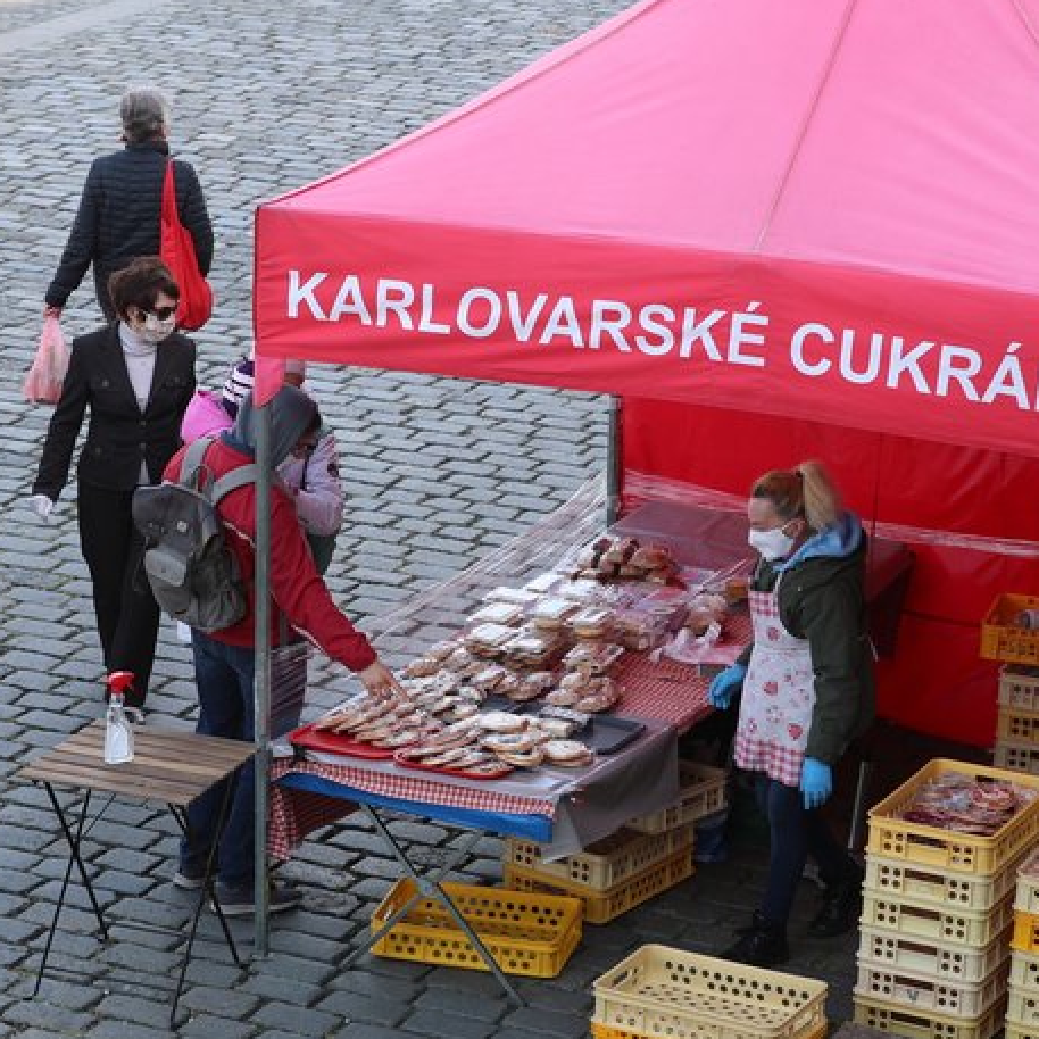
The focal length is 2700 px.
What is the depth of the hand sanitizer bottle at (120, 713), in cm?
785.2
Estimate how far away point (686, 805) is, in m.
8.656
